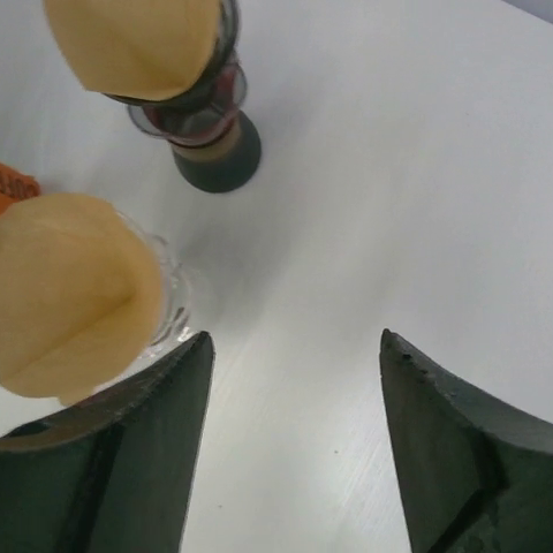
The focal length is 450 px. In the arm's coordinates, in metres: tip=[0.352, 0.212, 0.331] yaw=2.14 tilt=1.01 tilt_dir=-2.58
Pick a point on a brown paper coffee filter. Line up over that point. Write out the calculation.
Brown paper coffee filter: pixel (60, 302)
Where the gripper would land: (298, 343)
Error right in the image ≈ -0.140 m
Error up in the image ≈ 0.023 m
Image right, in the arm's axes = (cos(yaw), sin(yaw)) = (cos(2.14), sin(2.14)) = (-0.539, 0.842)
Image up, in the arm's axes = (-sin(yaw), cos(yaw)) = (-0.842, -0.539)
Move = error right × image right + error up × image up = -0.140 × (-0.539, 0.842) + 0.023 × (-0.842, -0.539) = (0.056, -0.130) m
Goal = tip + move = (0.352, 0.212) + (0.056, -0.130) = (0.408, 0.082) m
Length of the move = √(0.056² + (-0.130)²) = 0.142 m
Lined up to begin with (within 0.02 m)? 0.142 ≥ 0.02, so no
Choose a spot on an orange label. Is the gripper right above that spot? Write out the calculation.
Orange label: pixel (1, 184)
Where the gripper would land: (298, 343)
Error right in the image ≈ -0.267 m
Error up in the image ≈ 0.139 m
Image right, in the arm's axes = (cos(yaw), sin(yaw)) = (cos(2.14), sin(2.14)) = (-0.539, 0.842)
Image up, in the arm's axes = (-sin(yaw), cos(yaw)) = (-0.842, -0.539)
Move = error right × image right + error up × image up = -0.267 × (-0.539, 0.842) + 0.139 × (-0.842, -0.539) = (0.027, -0.300) m
Goal = tip + move = (0.352, 0.212) + (0.027, -0.300) = (0.379, -0.088) m
Length of the move = √(0.027² + (-0.300)²) = 0.301 m
Lined up (within 0.02 m)? 0.301 ≥ 0.02, so no
